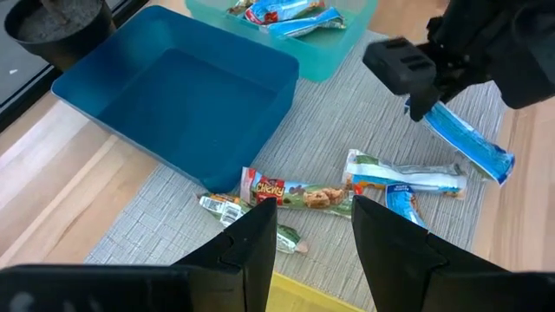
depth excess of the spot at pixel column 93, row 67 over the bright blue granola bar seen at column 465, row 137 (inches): 3.2
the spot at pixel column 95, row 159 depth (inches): 14.4
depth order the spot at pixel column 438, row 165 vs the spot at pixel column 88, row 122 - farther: spot at pixel column 88, row 122
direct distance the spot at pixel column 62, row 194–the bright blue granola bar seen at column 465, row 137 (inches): 18.5
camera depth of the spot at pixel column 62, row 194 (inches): 13.6
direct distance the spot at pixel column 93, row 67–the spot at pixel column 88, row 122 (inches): 3.1
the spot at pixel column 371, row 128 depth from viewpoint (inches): 14.5
